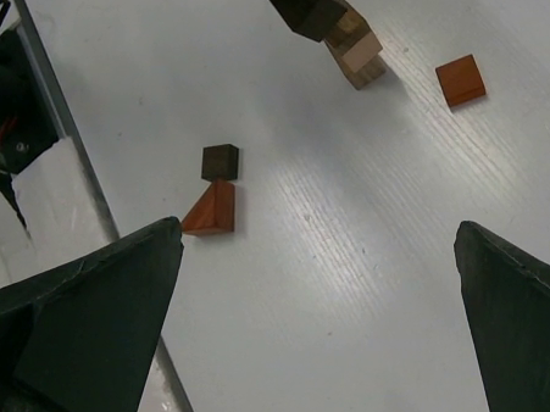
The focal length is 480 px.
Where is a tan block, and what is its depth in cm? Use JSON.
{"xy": [356, 54], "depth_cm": 35.7}
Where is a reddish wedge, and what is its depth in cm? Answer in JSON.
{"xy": [212, 211], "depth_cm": 39.9}
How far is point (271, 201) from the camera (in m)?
0.413
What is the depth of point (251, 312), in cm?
39.5
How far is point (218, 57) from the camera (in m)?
0.474
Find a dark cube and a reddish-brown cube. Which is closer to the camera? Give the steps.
Dark cube: at (221, 162), depth: about 42.5 cm
Reddish-brown cube: at (461, 79), depth: about 36.0 cm
Compare the depths: 36.0 < 42.5
Closer: reddish-brown cube
